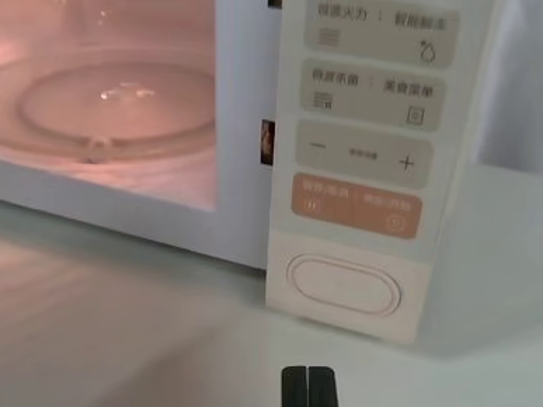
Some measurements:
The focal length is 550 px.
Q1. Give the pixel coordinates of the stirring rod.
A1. Not in frame.

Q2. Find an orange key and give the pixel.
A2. (x=362, y=207)

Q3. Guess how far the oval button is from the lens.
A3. Approx. 27.4 centimetres.

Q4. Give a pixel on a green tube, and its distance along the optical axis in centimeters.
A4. No green tube in view.

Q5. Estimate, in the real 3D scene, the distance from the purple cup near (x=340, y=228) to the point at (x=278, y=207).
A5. Not visible.

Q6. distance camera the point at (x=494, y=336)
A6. Approx. 30.9 centimetres.

